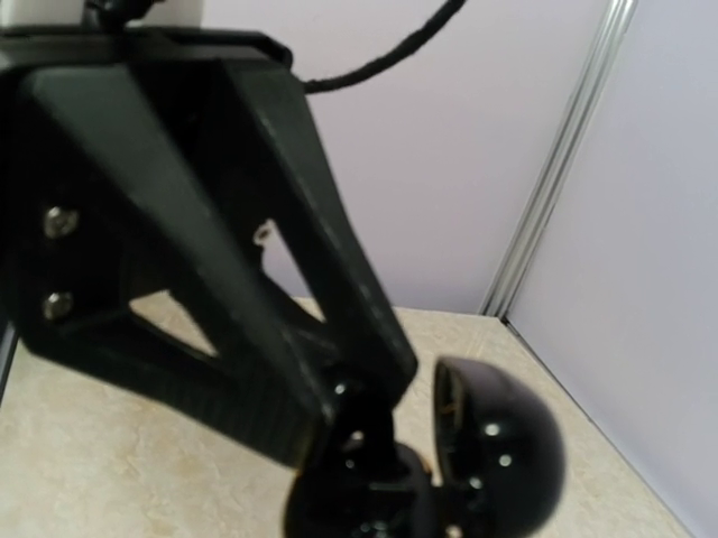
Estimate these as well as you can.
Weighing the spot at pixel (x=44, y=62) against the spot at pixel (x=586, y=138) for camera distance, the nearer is the spot at pixel (x=44, y=62).
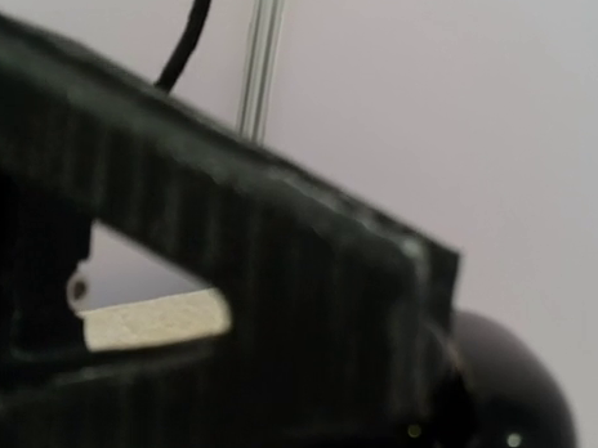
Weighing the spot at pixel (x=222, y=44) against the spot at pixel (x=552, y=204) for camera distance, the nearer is the spot at pixel (x=552, y=204).
